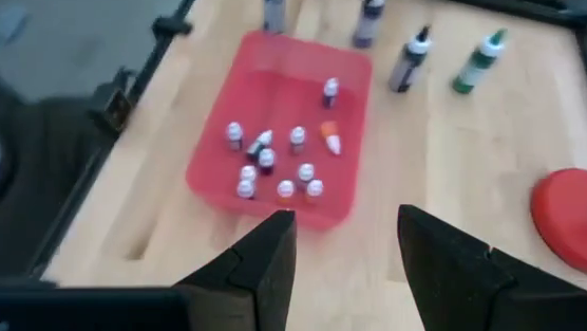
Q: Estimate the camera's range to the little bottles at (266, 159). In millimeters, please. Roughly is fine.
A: 432 millimeters from the camera.
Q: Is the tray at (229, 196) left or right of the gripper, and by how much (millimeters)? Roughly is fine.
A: Close to 117 millimeters left.
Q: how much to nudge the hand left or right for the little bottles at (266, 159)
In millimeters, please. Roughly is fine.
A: Around 72 millimeters left.
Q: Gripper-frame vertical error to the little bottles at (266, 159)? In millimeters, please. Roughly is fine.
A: Go 96 millimeters down.
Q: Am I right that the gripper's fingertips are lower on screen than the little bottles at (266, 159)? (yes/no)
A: Yes.
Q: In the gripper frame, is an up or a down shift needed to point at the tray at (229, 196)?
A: It's down in the gripper's frame.
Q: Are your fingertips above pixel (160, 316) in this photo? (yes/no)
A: Yes.
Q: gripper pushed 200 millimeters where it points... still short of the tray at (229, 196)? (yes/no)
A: yes
